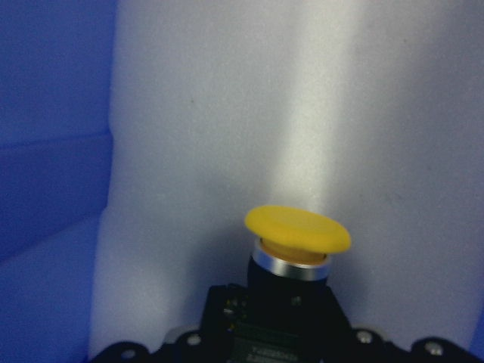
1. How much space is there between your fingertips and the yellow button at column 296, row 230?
Approx. 0.045 m
